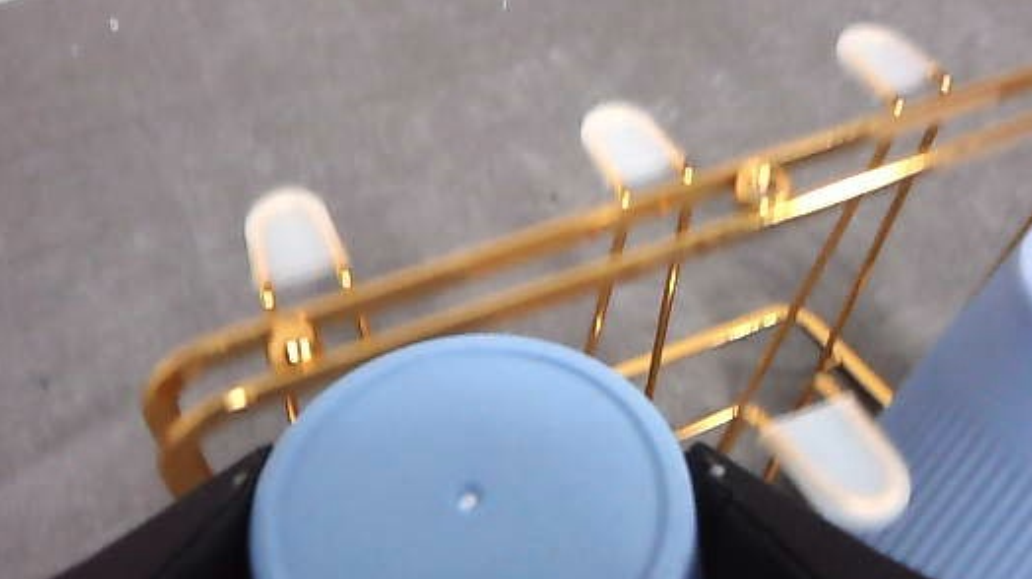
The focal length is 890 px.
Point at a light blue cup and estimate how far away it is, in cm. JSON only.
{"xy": [475, 522], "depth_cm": 10.3}
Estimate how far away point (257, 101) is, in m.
0.462
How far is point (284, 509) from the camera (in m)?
0.107
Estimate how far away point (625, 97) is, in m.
0.467
